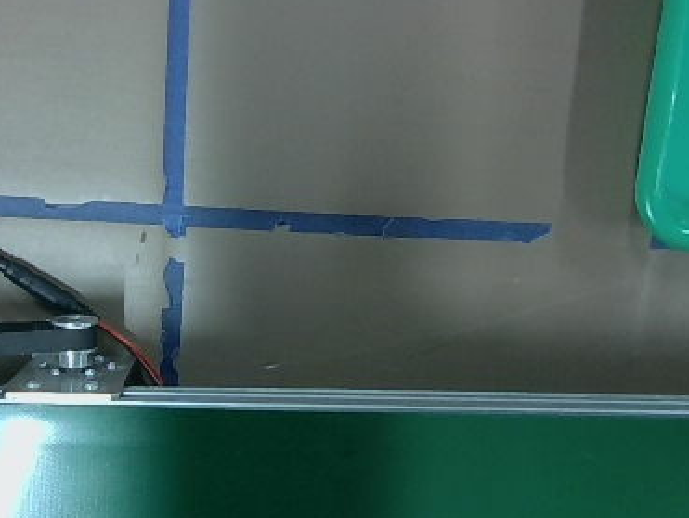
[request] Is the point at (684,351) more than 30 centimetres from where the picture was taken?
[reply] yes
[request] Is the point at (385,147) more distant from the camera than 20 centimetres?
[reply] yes
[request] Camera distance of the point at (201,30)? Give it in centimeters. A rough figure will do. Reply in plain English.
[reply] I'd say 40 centimetres.
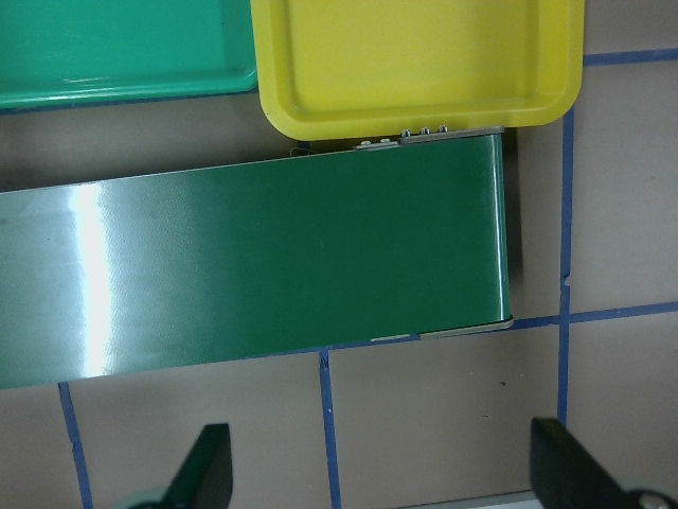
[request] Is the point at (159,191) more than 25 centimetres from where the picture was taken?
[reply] yes
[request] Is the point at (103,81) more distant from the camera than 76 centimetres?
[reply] no
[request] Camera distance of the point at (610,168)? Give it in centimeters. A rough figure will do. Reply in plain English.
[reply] I'd say 46 centimetres.
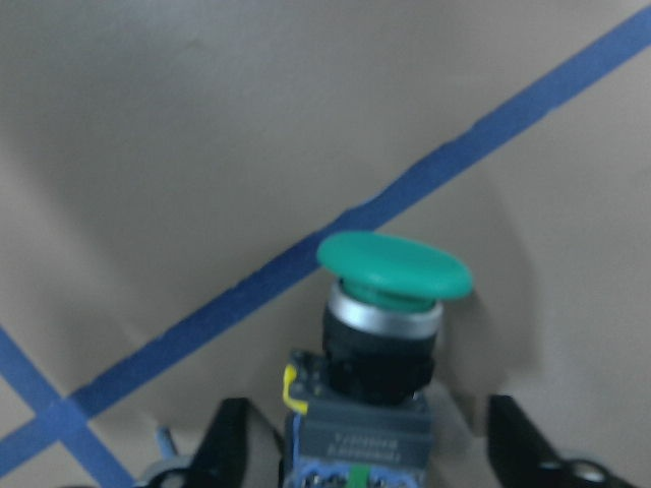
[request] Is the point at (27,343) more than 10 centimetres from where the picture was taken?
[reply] yes
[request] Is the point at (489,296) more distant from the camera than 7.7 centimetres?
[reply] yes
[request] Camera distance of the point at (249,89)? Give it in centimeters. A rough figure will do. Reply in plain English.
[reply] I'd say 13 centimetres.
